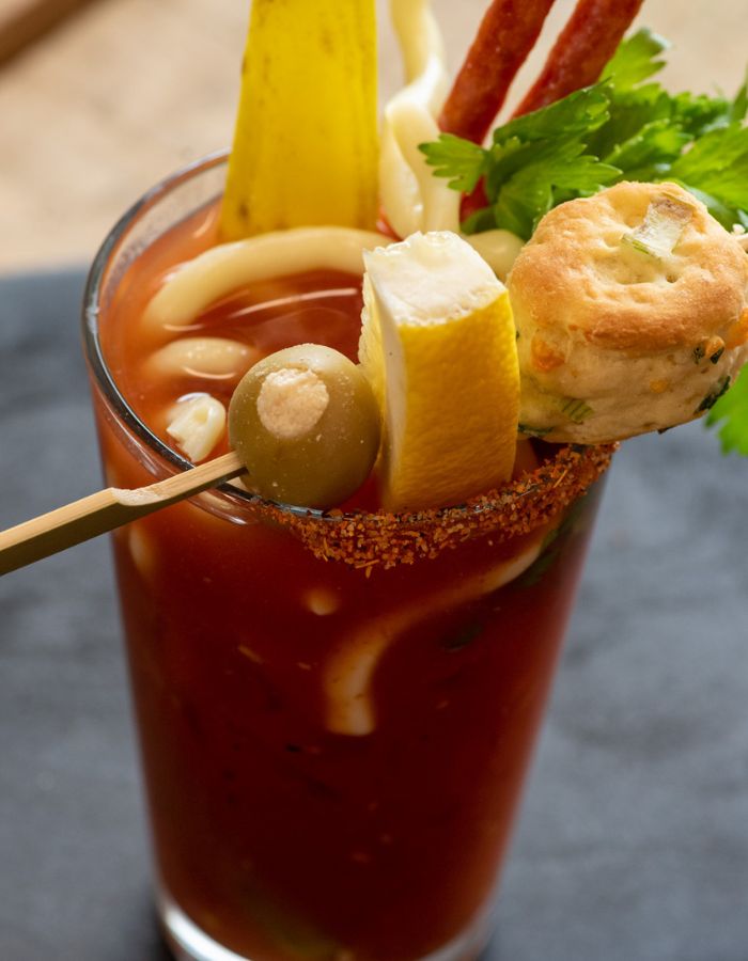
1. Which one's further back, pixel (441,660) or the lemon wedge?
Pixel (441,660)
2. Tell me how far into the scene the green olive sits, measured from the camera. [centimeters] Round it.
35 centimeters
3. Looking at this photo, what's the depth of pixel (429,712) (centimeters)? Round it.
41 centimeters
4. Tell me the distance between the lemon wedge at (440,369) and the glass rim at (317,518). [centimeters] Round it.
4 centimeters
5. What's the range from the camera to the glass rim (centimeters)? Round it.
35 centimeters
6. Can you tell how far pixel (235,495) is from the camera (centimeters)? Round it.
36 centimeters
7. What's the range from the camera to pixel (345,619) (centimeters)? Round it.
38 centimeters
